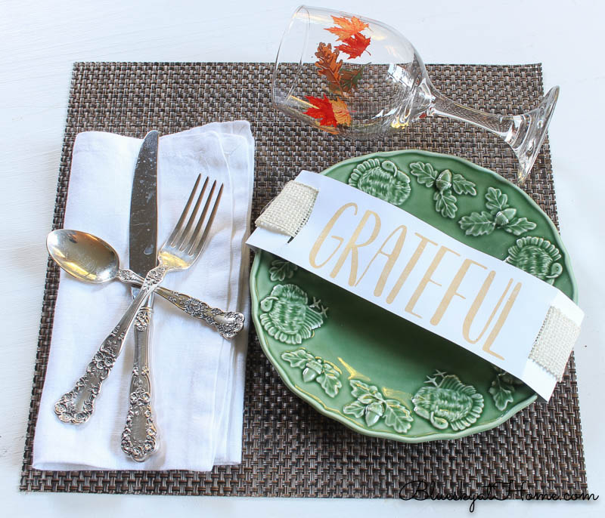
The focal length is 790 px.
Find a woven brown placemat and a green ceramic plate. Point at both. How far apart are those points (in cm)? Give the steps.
Woven brown placemat: pixel (270, 406), depth ≈ 63.6 cm
Green ceramic plate: pixel (393, 347), depth ≈ 62.5 cm
Offset in the image plane ≈ 11.0 cm
Depth offset = 63.6 − 62.5 = 1.1 cm
Distance = √(offset in the image plane² + depth offset²) = √(11.0² + 1.1²) = 11.1 cm
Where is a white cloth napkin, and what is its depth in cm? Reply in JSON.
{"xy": [175, 335], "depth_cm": 62.6}
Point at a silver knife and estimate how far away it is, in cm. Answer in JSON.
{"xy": [142, 264], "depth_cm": 63.7}
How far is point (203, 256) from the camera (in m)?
0.646
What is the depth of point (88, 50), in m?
0.768
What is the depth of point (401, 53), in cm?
63.2
